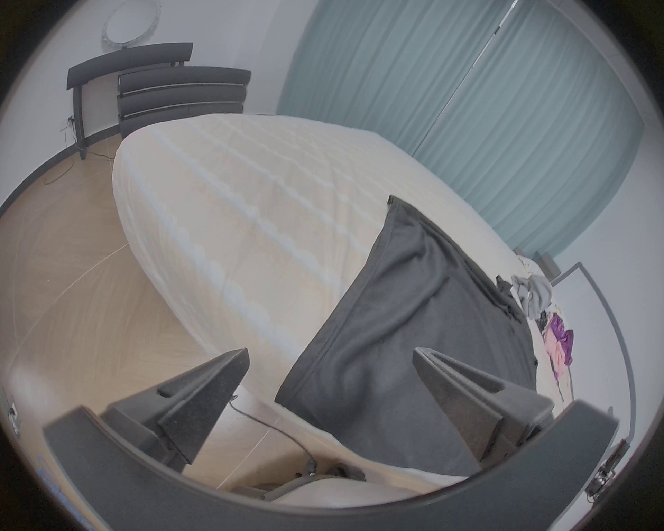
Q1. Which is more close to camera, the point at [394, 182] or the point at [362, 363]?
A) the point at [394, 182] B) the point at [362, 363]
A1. B

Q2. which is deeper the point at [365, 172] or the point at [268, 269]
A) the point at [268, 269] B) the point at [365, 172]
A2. B

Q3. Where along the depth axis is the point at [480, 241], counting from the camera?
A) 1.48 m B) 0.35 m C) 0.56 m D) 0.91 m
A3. C

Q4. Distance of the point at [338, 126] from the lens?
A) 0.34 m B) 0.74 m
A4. B

